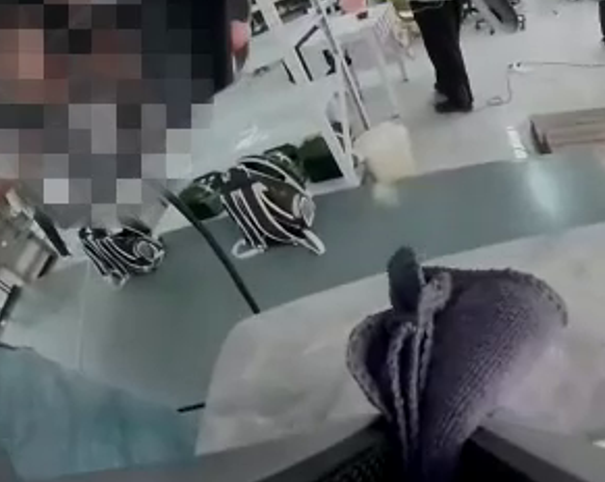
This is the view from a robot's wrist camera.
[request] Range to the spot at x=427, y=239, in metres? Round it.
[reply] 1.15 metres
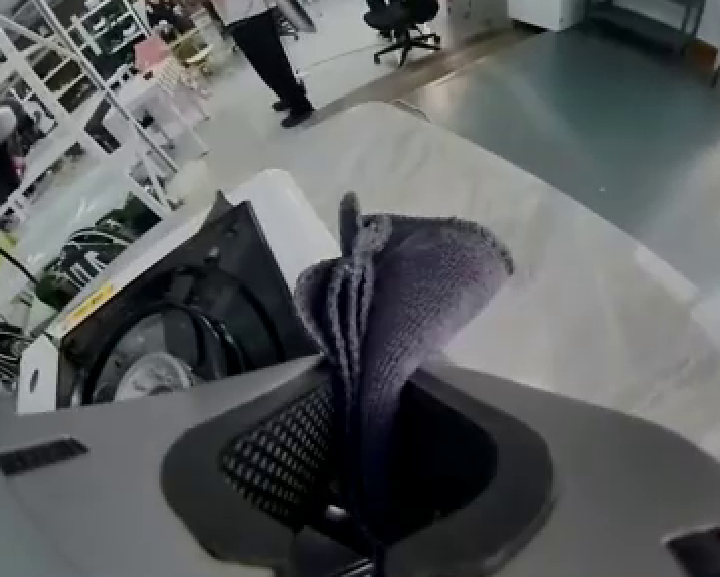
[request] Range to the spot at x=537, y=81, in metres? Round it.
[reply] 1.20 metres
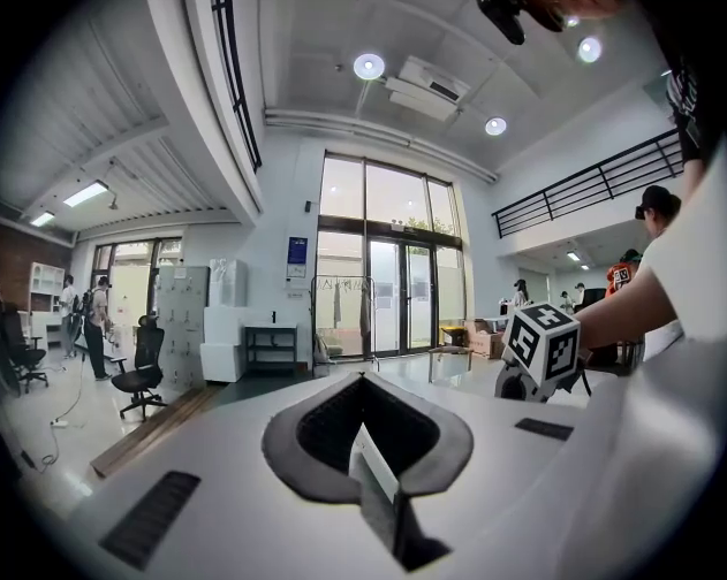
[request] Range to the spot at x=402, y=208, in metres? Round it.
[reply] 3.43 metres
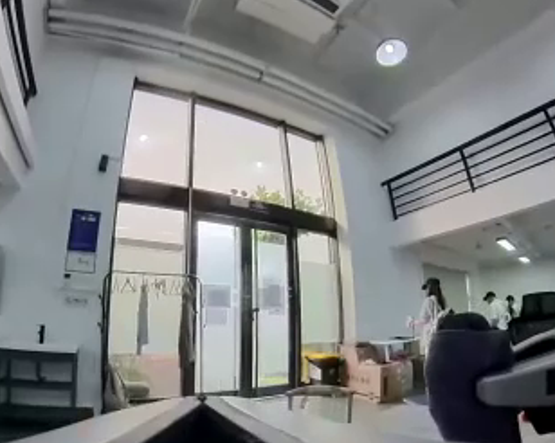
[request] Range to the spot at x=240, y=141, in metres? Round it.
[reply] 3.98 metres
